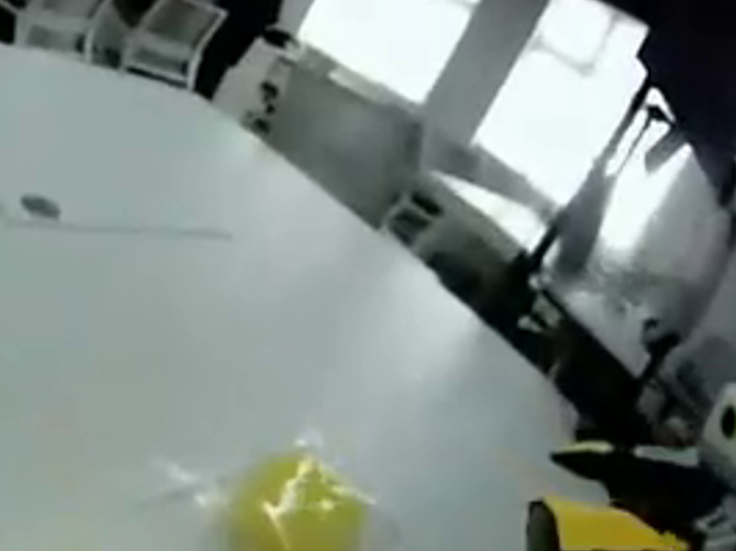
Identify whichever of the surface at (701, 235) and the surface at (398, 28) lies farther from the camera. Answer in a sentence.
Looking at the surface at (701, 235) and the surface at (398, 28), the one further back is the surface at (398, 28).
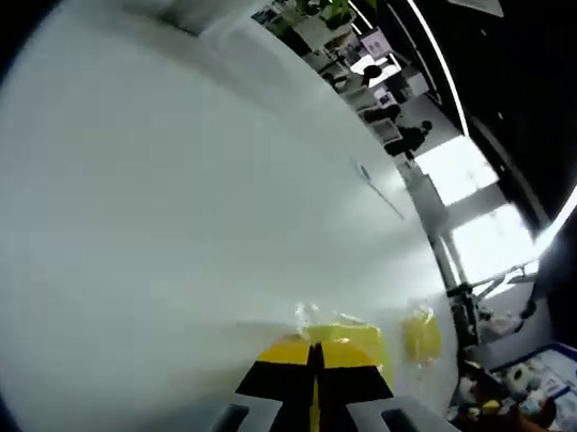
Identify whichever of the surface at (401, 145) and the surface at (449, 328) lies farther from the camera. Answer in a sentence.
Looking at the surface at (401, 145) and the surface at (449, 328), the one further back is the surface at (401, 145).
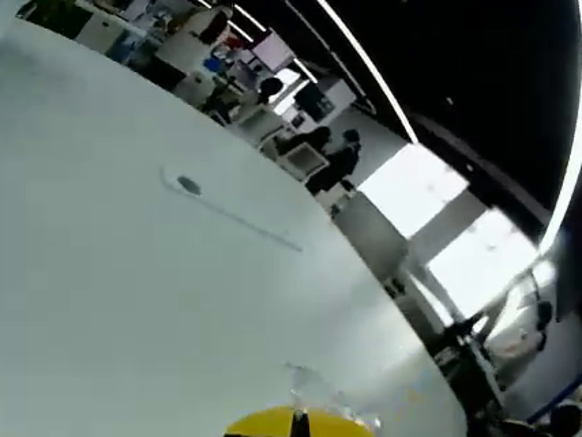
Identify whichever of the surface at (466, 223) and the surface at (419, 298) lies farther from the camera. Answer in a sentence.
Looking at the surface at (466, 223) and the surface at (419, 298), the one further back is the surface at (466, 223).
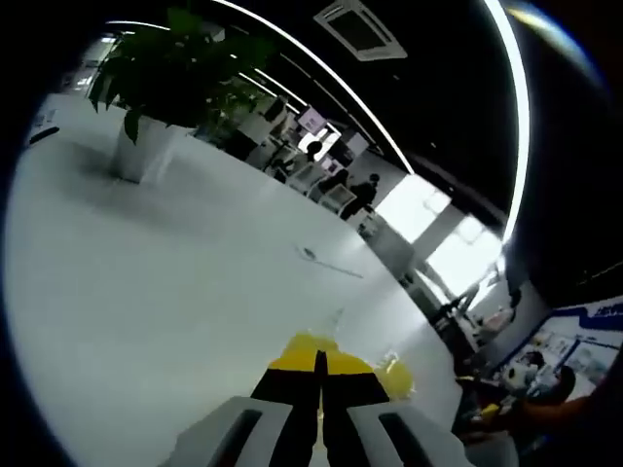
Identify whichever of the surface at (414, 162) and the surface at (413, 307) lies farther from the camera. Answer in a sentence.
Looking at the surface at (414, 162) and the surface at (413, 307), the one further back is the surface at (414, 162).
